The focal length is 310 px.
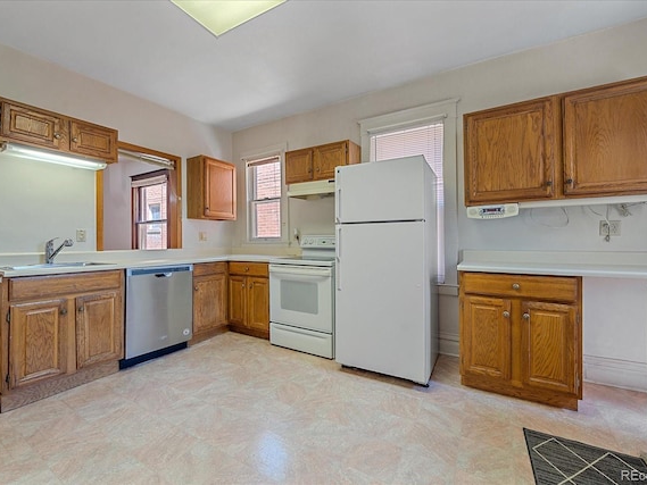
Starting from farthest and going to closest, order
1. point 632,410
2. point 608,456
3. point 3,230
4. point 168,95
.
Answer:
point 168,95, point 3,230, point 632,410, point 608,456

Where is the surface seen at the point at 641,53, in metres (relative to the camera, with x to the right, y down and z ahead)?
(2.37, -1.40, 2.22)

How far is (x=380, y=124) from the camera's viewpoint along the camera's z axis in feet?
10.8

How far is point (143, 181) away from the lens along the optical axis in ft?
13.8

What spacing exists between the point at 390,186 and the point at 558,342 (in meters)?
1.55

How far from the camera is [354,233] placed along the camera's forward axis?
257cm

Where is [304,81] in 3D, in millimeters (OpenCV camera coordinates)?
(-193, -1653, 3140)

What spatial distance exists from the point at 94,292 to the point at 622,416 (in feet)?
12.7

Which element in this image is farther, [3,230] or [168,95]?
[168,95]

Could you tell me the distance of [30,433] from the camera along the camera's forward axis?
185 cm

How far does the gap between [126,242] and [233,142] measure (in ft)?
6.58

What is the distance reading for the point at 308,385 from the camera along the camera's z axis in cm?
240

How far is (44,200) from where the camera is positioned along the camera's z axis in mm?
2771

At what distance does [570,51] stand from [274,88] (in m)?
2.66

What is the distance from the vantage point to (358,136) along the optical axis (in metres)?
3.48

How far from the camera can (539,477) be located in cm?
142

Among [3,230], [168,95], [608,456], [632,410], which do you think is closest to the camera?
[608,456]

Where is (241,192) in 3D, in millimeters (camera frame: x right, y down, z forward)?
(-1182, -728, 4481)

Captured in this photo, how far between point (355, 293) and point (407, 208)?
0.83 m

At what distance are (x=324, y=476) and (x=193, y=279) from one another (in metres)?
2.43

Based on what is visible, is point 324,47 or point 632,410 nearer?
point 632,410

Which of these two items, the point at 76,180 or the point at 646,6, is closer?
the point at 646,6

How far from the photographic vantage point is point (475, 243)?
2.79 metres
